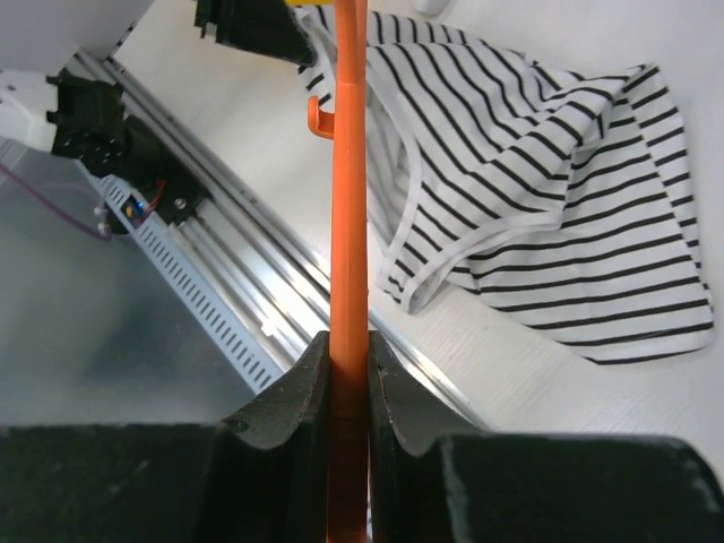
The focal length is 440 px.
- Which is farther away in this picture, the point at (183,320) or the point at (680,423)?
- the point at (183,320)
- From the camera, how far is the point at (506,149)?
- about 389 mm
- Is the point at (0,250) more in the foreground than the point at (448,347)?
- no
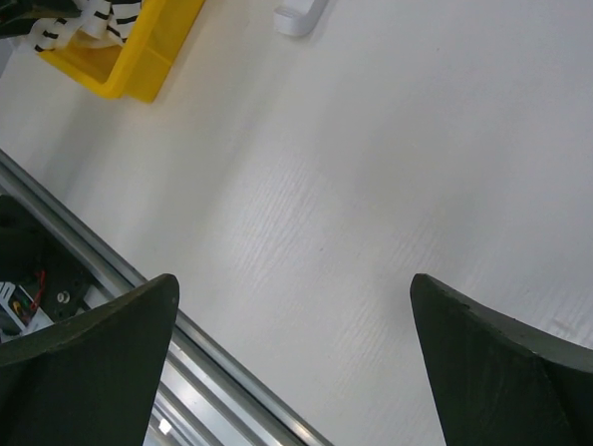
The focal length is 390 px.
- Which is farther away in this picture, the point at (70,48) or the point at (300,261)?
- the point at (70,48)
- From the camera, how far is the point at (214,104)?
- about 395 mm
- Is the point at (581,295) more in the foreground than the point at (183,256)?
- yes
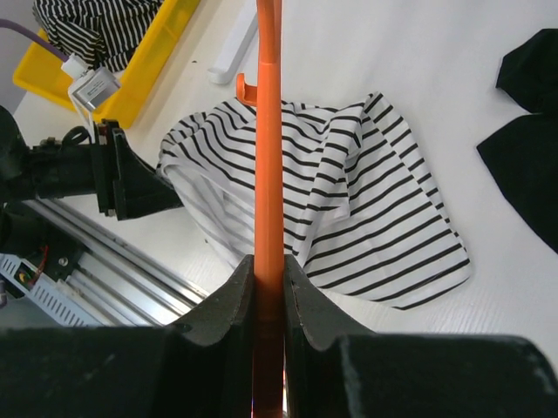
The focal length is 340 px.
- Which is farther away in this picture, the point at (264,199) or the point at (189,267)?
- the point at (189,267)
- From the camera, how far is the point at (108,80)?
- about 344 mm
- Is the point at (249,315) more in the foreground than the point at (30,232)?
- yes
